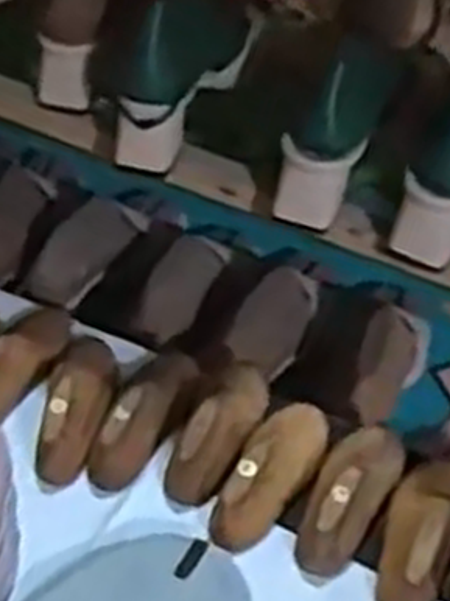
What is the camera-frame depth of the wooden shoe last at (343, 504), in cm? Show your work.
Edge pixels: (387, 428), (301, 571)
Physical size across the view ≈ 11.9 cm
Size in the image = √((387 − 301)² + (571 − 428)²) = 167 px
Focal length ≈ 1190 px
Distance from the camera = focal length × physical size ÷ size in the image = 1190 × 11.9 ÷ 167 = 84.8 cm
